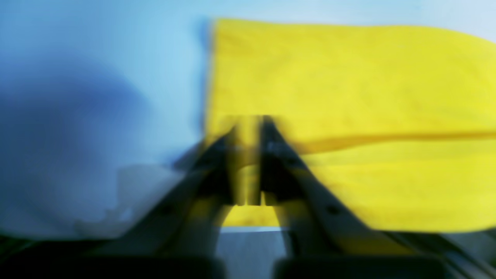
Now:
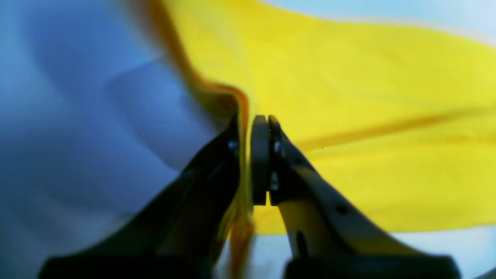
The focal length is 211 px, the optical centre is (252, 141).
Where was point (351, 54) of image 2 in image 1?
out of view
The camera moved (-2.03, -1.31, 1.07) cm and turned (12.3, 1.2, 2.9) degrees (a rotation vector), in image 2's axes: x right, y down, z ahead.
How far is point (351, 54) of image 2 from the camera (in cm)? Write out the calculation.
Match in image 1: out of view, so can't triangulate
Depth by eye ≈ 19.6 cm
